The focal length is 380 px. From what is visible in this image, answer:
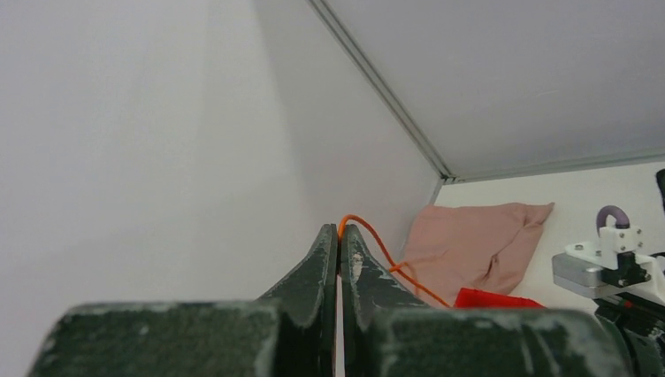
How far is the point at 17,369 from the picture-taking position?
53.7cm

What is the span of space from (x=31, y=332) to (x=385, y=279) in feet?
2.15

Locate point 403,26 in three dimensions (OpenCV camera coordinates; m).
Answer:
(0.162, -0.368, 0.860)

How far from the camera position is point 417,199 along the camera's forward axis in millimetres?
1085

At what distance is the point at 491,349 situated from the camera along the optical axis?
3.1 centimetres

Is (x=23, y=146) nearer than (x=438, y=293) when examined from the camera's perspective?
Yes

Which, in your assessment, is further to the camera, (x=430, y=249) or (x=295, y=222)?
(x=430, y=249)

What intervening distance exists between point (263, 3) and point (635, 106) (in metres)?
0.80

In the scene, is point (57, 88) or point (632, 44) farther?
point (632, 44)

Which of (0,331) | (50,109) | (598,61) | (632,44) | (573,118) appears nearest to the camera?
(0,331)

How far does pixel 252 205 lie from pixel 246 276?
0.14 metres

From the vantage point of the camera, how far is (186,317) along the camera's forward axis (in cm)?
3.4

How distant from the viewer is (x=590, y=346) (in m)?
0.03

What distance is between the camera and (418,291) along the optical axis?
0.87 metres

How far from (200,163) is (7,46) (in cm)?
31.7

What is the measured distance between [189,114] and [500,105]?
2.255ft

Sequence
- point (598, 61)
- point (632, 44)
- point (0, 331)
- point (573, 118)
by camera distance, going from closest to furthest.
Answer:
point (0, 331)
point (632, 44)
point (598, 61)
point (573, 118)

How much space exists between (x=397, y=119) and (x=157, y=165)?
0.64 m

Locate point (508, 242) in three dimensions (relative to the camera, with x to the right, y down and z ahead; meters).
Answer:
(0.371, 0.114, 0.791)

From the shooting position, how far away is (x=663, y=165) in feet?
2.30

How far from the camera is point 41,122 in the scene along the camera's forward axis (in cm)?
57.9

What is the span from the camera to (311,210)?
33.86 inches

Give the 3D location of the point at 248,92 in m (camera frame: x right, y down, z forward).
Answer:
(-0.174, -0.198, 0.791)
